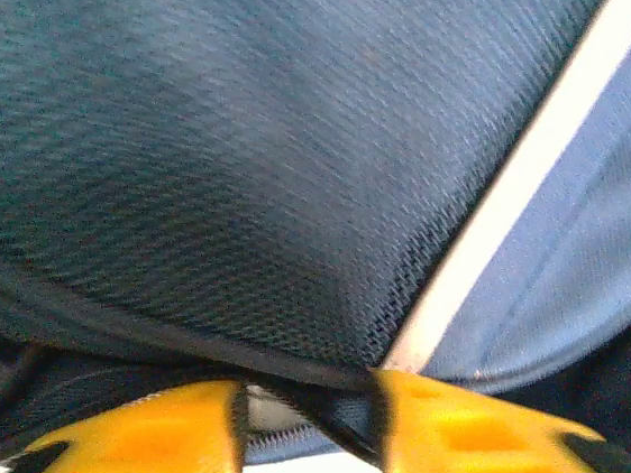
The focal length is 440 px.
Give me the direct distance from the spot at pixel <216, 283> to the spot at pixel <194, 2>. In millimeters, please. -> Just about 46 mm.
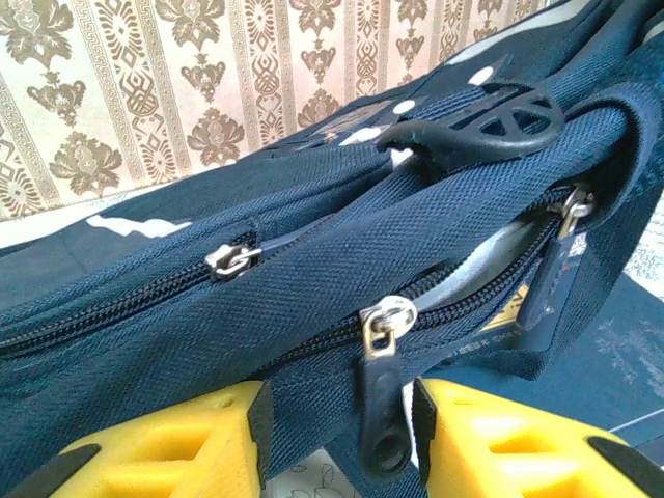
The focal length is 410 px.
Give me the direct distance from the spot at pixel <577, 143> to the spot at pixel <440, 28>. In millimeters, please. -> Just about 555 mm.
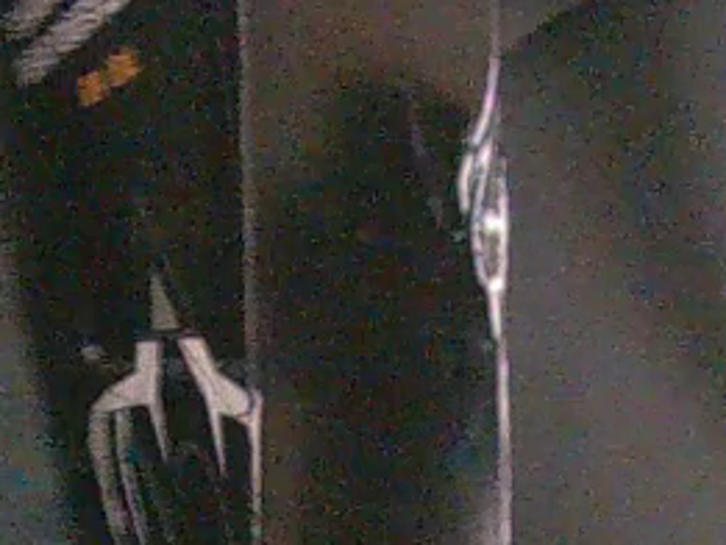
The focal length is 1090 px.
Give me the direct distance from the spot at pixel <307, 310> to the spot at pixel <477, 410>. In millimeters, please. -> Just about 10 mm.
